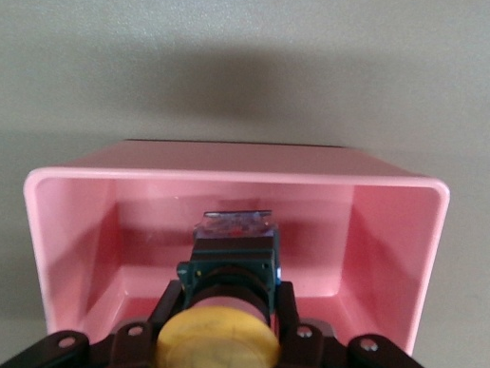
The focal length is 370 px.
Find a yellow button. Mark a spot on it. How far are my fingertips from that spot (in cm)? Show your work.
Where the fingertips would meet: pixel (232, 303), depth ≈ 16.4 cm
Yellow button: pixel (217, 351), depth ≈ 10.3 cm
Ahead = object depth - fingertip depth = 10.3 - 16.4 = -6.1 cm
Right of the fingertips ≈ 0.0 cm
Down from the fingertips ≈ -0.9 cm
Total distance = sqrt(ahead^2 + right^2 + down^2) = sqrt((-6.1)^2 + 0.0^2 + (-0.9)^2) = 6.2 cm
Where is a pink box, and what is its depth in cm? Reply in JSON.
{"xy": [114, 213], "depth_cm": 19.2}
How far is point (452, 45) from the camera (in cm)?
18.8
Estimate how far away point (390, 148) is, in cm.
20.2
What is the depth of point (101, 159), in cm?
13.9
